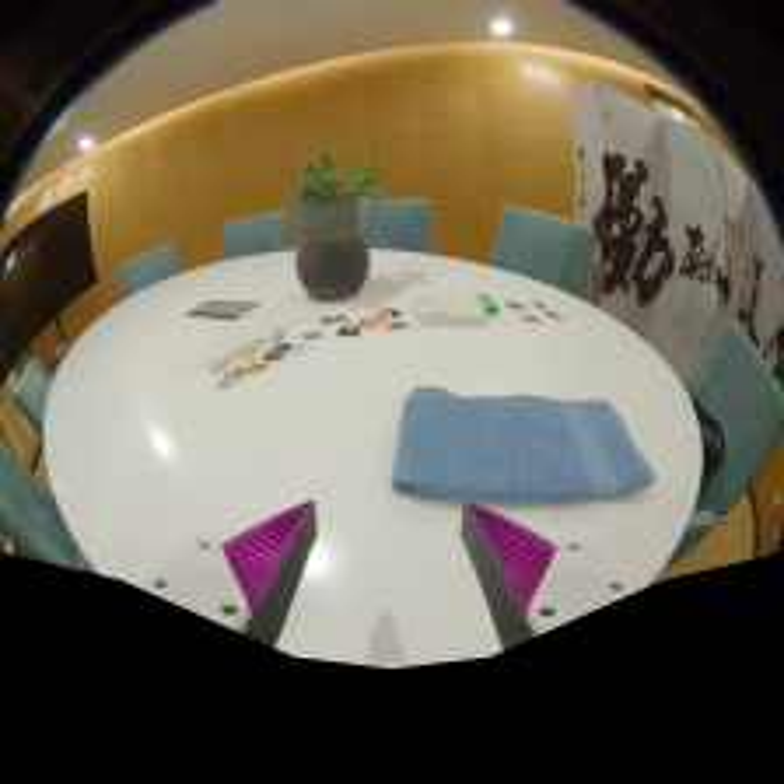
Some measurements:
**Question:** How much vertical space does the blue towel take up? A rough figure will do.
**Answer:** 28 millimeters

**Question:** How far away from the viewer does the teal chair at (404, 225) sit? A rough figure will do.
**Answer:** 1486 millimeters

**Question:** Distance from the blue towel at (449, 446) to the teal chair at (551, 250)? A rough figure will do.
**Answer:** 1207 millimeters

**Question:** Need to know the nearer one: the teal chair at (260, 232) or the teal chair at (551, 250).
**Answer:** the teal chair at (551, 250)

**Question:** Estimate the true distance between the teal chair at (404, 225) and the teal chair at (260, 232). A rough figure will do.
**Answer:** 894 millimeters

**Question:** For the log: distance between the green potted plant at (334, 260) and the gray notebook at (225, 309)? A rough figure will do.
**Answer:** 381 millimeters

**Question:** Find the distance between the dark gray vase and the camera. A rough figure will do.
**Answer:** 694 millimeters

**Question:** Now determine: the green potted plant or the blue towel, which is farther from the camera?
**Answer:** the green potted plant

